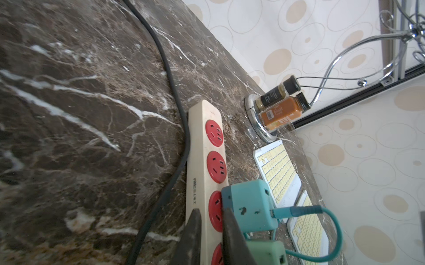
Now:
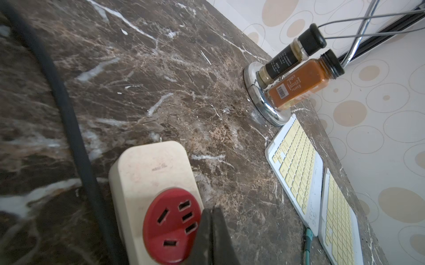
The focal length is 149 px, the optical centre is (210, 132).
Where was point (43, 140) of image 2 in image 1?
[148, 93]
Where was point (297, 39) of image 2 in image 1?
[282, 83]
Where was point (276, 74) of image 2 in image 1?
[267, 103]
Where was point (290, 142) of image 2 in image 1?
[274, 156]
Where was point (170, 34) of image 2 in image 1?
[202, 64]
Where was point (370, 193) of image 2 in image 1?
[347, 229]
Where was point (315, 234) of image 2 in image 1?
[284, 221]
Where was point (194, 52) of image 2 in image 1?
[214, 77]
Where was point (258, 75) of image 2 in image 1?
[255, 103]
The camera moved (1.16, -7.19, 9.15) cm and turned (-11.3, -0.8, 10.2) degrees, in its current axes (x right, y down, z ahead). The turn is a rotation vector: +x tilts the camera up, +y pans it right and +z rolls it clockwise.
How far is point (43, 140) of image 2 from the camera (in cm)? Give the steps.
Match in image 1: (148, 93)
Lens distortion: small
Corrected for the turn = (148, 93) rotated by (11.3, 0.8, -10.2) degrees = (137, 73)
Shift in x = 137 - 43 = 94 px
Pixels from centre = 137 - 210 = -73 px
Depth = (focal length * move right - pixels from centre * move ahead) / shift = (149 * 1.16 - (-73) * 9.15) / 94 = (172.84 - (-667.95)) / 94 = 840.79 / 94 = 8.9 cm
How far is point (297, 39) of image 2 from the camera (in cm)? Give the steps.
Match in image 1: (282, 83)
Lens distortion: small, but non-square pixels can throw off triangulation
Estimated depth: about 24.8 cm
